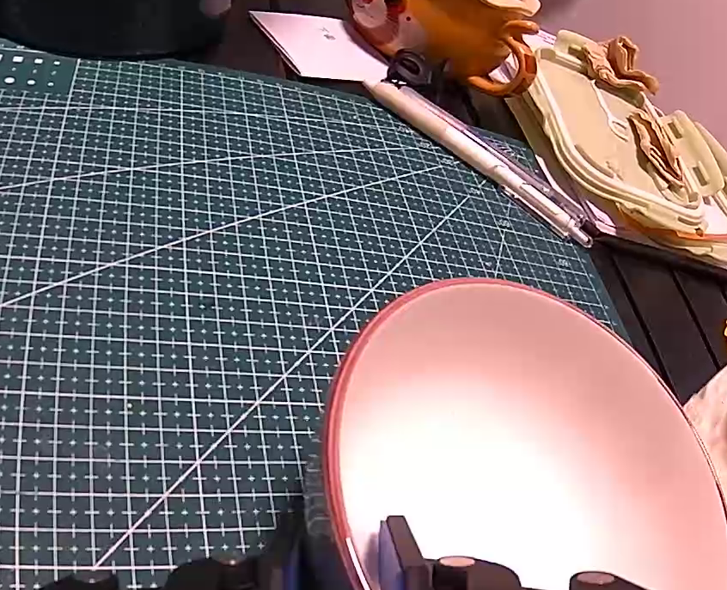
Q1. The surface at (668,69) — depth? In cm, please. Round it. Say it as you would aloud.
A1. One hundred twenty-five centimetres.

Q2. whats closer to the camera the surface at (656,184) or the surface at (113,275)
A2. The surface at (113,275).

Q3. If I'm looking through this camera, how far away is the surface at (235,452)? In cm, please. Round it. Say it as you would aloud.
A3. Seventeen centimetres.

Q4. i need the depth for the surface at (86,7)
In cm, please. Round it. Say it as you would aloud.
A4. Twenty-five centimetres.

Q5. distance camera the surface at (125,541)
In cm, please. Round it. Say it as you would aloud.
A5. Fourteen centimetres.

